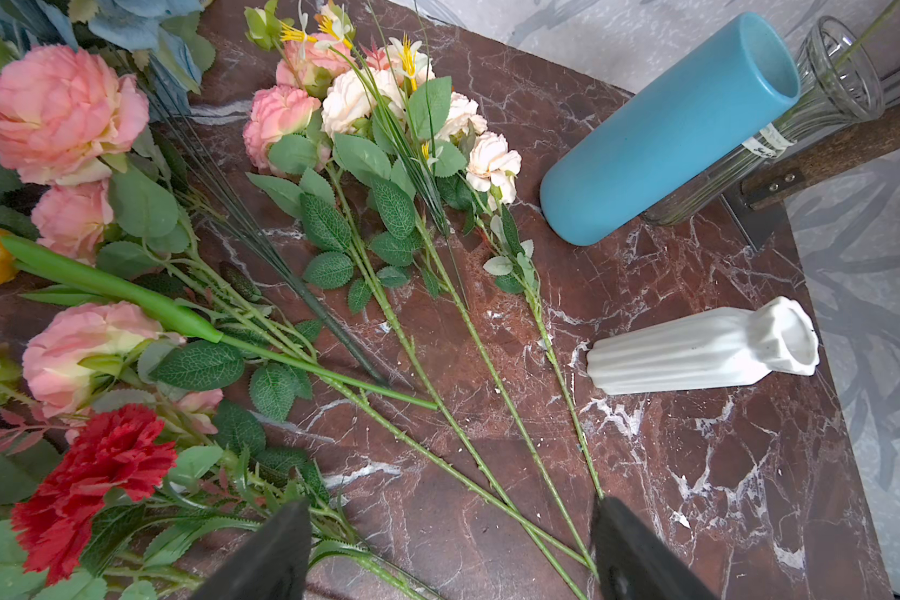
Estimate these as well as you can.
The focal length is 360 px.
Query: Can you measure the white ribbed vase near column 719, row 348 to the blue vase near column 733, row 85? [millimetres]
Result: about 177 mm
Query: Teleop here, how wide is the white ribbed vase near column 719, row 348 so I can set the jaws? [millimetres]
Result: about 57 mm
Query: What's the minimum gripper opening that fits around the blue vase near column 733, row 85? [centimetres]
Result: about 8.2 cm
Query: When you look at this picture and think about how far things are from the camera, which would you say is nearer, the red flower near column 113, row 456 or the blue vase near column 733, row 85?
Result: the red flower
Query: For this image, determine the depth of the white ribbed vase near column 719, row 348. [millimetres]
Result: about 278 mm
